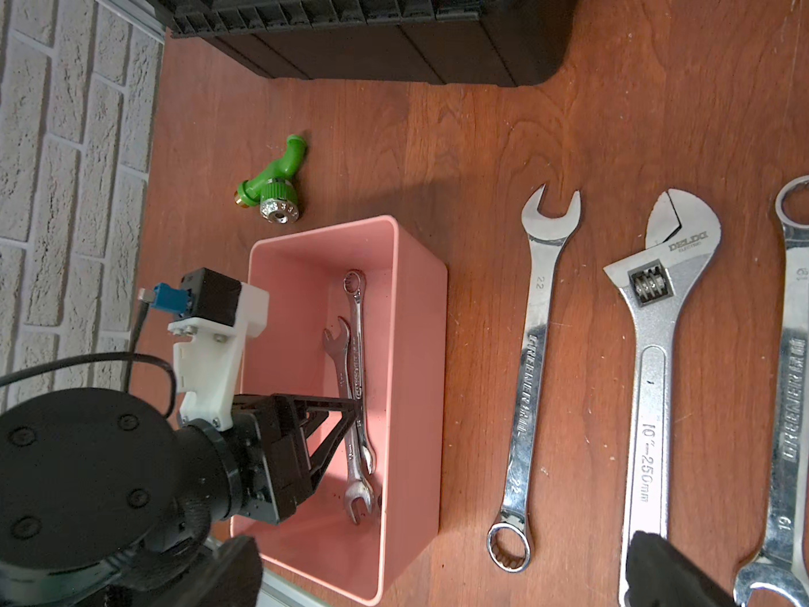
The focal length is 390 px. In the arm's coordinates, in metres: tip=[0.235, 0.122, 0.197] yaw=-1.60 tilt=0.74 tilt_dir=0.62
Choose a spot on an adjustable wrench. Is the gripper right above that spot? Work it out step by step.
Adjustable wrench: pixel (654, 279)
Going straight down, the gripper lands at: (588, 451)
Offset right in the picture ≈ 0.043 m
Offset up in the picture ≈ 0.101 m
Picture right, in the arm's axes = (cos(yaw), sin(yaw)) = (cos(-1.60), sin(-1.60)) = (-0.029, -1.000)
Picture up, in the arm's axes = (-sin(yaw), cos(yaw)) = (1.000, -0.029)
Move = offset right × picture right + offset up × picture up = 0.043 × (-0.029, -1.000) + 0.101 × (1.000, -0.029) = (0.100, -0.046) m
New position = tip + move = (0.235, 0.122) + (0.100, -0.046) = (0.335, 0.076) m
Distance to move = √(0.100² + (-0.046)²) = 0.110 m
Lined up (within 0.02 m)? 0.110 ≥ 0.02, so no
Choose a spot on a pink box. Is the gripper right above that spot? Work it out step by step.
Pink box: pixel (351, 556)
Going straight down, the gripper lands at: (588, 451)
Offset right in the picture ≈ -0.162 m
Offset up in the picture ≈ -0.078 m
Picture right, in the arm's axes = (cos(yaw), sin(yaw)) = (cos(-1.60), sin(-1.60)) = (-0.029, -1.000)
Picture up, in the arm's axes = (-sin(yaw), cos(yaw)) = (1.000, -0.029)
Move = offset right × picture right + offset up × picture up = -0.162 × (-0.029, -1.000) + (-0.078) × (1.000, -0.029) = (-0.073, 0.164) m
New position = tip + move = (0.235, 0.122) + (-0.073, 0.164) = (0.162, 0.286) m
Distance to move = √((-0.073)² + 0.164²) = 0.180 m
Lined up (within 0.02 m)? 0.180 ≥ 0.02, so no
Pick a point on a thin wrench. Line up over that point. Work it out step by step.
Thin wrench: pixel (335, 346)
Going straight down, the gripper lands at: (588, 451)
Offset right in the picture ≈ -0.231 m
Offset up in the picture ≈ 0.074 m
Picture right, in the arm's axes = (cos(yaw), sin(yaw)) = (cos(-1.60), sin(-1.60)) = (-0.029, -1.000)
Picture up, in the arm's axes = (-sin(yaw), cos(yaw)) = (1.000, -0.029)
Move = offset right × picture right + offset up × picture up = -0.231 × (-0.029, -1.000) + 0.074 × (1.000, -0.029) = (0.081, 0.229) m
New position = tip + move = (0.235, 0.122) + (0.081, 0.229) = (0.316, 0.351) m
Distance to move = √(0.081² + 0.229²) = 0.243 m
Lined up to begin with (within 0.02 m)? 0.243 ≥ 0.02, so no
